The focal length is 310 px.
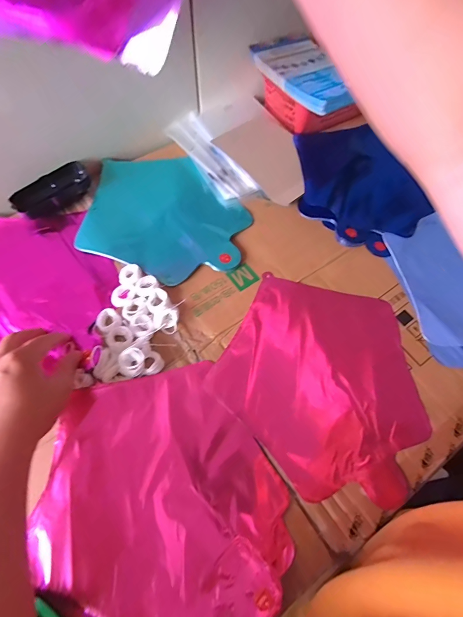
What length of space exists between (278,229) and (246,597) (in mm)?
400

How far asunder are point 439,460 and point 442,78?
34.0 cm

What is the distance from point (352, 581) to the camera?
221 mm

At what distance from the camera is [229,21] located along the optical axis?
491 millimetres

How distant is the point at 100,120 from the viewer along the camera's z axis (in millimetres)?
645

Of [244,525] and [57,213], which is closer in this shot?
[244,525]

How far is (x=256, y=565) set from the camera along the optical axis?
0.914 feet

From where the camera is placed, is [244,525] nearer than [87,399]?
Yes

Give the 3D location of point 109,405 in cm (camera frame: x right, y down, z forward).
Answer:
(-13.1, 10.5, 33.5)

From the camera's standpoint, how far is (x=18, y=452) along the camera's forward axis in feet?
0.80

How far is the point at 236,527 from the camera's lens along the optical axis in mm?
291

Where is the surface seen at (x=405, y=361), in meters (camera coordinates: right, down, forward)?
(0.208, 0.063, 0.370)

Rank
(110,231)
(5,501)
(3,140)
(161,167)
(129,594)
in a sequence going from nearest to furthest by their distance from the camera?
(5,501) → (129,594) → (110,231) → (161,167) → (3,140)

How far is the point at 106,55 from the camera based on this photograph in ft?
1.07

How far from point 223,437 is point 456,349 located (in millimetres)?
297

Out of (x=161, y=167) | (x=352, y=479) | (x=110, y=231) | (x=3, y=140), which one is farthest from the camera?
(x=3, y=140)

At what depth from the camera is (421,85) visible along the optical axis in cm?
18.4

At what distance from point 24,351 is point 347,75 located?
34.4 cm

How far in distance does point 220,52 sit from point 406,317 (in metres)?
0.52

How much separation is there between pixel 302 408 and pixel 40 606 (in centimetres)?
28.7

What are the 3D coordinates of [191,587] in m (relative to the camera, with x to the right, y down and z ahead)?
(-0.034, 0.241, 0.269)

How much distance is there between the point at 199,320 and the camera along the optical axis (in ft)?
1.24
